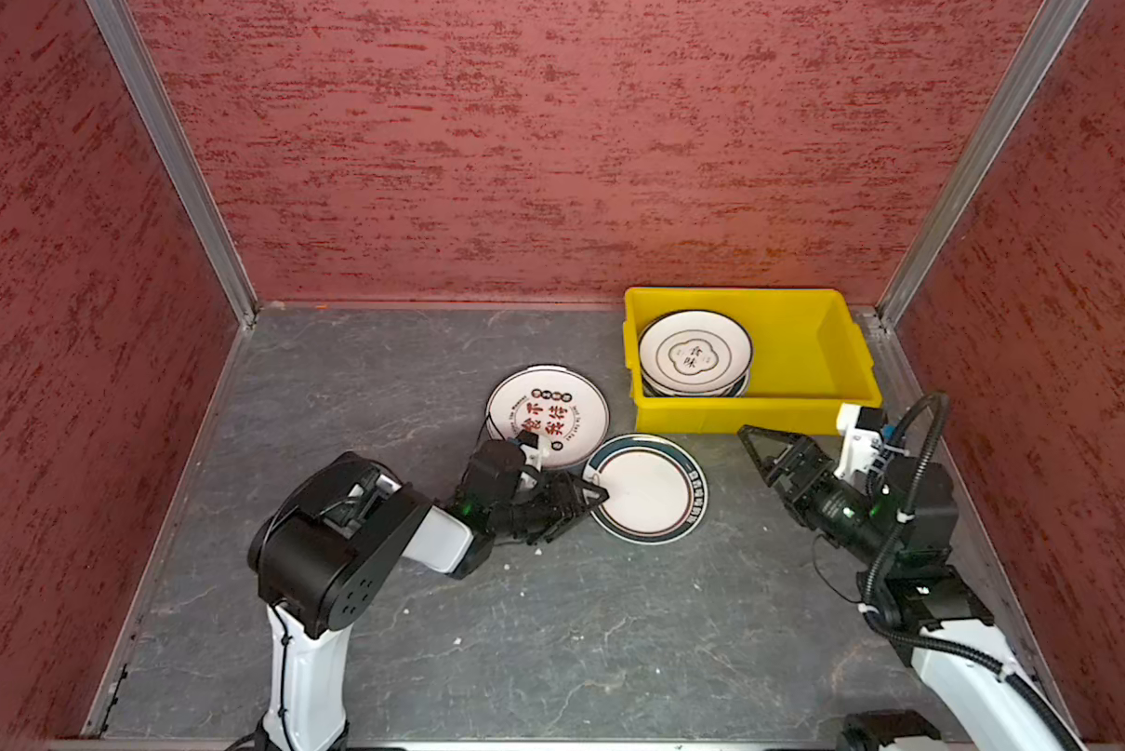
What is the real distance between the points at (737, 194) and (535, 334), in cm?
41.5
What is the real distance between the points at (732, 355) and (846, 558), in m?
0.342
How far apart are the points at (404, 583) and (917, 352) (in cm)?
98.4
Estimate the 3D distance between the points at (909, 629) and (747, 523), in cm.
38.5
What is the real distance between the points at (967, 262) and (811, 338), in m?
0.263
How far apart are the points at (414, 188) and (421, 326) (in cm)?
25.3
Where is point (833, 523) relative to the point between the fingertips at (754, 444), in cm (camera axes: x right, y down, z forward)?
4.7, 7.0, -11.0
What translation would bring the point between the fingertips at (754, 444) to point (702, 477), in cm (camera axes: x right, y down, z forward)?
-1.5, 7.1, 19.7
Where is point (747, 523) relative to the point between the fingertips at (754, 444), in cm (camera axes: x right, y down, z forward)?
4.2, 13.2, 16.6
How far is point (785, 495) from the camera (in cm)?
70.6
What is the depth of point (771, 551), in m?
0.950
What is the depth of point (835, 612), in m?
0.894
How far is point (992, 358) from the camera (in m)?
1.015
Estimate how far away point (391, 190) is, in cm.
108.4
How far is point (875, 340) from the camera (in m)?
1.242
